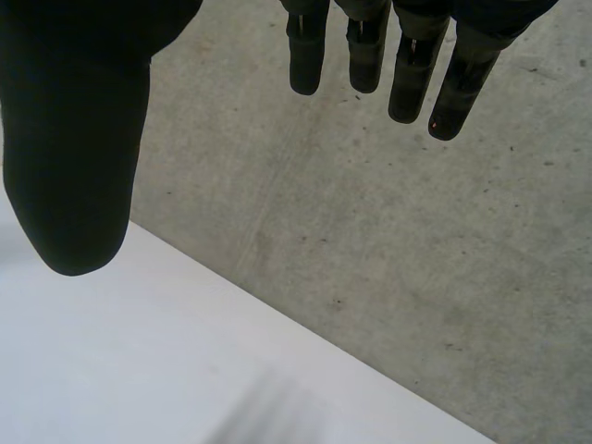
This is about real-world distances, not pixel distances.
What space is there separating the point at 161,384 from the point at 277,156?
1.430 ft

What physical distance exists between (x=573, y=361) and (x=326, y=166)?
50.9 centimetres

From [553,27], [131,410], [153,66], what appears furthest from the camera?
[153,66]

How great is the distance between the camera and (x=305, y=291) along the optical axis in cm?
69.9

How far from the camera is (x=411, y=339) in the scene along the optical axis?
64.3cm

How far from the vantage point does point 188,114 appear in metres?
0.753

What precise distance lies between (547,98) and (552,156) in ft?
0.296

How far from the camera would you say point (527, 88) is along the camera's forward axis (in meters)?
0.564

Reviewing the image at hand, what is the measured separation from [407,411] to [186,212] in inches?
21.84

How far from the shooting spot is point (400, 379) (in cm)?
65.2

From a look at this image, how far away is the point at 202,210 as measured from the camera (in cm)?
75.7

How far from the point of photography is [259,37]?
27.33 inches

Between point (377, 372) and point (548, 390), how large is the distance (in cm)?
27.0

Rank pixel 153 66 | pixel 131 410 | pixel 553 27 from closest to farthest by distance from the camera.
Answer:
pixel 131 410, pixel 553 27, pixel 153 66

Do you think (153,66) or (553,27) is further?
(153,66)

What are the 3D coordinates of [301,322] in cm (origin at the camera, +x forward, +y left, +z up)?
(70.4, -1.6, -20.0)

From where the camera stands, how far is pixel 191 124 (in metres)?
0.752

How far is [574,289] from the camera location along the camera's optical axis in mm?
562

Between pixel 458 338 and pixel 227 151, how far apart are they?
1.795 feet

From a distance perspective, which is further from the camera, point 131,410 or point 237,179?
point 237,179

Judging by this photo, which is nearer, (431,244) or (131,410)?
(131,410)

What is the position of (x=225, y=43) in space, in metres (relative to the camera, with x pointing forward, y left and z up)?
(0.716, 0.133, 0.348)

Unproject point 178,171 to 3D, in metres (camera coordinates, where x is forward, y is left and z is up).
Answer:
(0.769, 0.242, 0.100)
